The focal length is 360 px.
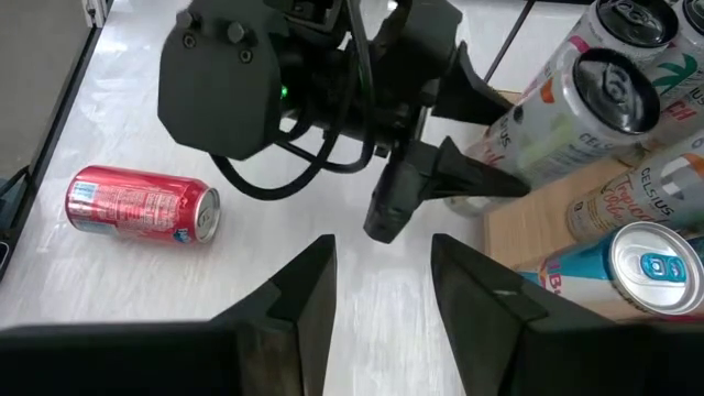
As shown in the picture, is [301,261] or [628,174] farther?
[628,174]

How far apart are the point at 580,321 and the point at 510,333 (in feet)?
0.04

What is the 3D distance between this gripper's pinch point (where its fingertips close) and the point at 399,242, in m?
0.28

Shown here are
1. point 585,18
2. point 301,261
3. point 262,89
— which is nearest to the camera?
point 301,261

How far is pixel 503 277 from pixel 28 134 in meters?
0.51

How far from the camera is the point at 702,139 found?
23.4 cm

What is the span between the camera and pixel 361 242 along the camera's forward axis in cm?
38.5

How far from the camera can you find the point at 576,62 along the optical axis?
7.70 inches

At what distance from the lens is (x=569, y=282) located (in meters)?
0.24

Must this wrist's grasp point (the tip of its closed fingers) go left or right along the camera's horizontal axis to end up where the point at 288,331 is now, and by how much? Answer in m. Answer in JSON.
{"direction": "left", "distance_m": 0.020}

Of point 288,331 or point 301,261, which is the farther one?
point 301,261

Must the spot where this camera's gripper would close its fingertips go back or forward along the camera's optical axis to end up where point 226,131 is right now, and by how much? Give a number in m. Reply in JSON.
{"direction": "forward", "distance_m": 0.061}

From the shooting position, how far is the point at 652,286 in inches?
7.79

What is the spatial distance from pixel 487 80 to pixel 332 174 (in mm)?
239

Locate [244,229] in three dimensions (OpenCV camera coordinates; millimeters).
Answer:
(-114, 33, 386)

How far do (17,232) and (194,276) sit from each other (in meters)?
0.18

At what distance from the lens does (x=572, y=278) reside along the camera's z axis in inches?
9.27

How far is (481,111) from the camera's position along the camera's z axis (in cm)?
27.4

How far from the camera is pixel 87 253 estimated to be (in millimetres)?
365

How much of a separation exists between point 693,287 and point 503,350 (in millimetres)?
207

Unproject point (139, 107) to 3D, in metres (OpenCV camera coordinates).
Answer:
(-0.253, -0.110, 0.426)

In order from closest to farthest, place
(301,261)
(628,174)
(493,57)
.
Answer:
(301,261), (628,174), (493,57)

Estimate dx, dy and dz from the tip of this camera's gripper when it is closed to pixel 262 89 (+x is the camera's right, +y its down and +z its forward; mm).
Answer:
(-51, -69, 55)

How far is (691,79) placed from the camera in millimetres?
247

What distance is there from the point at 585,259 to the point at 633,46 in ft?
0.46

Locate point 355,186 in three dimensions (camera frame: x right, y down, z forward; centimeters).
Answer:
(0.7, -1.4, 40.6)

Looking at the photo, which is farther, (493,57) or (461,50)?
(493,57)
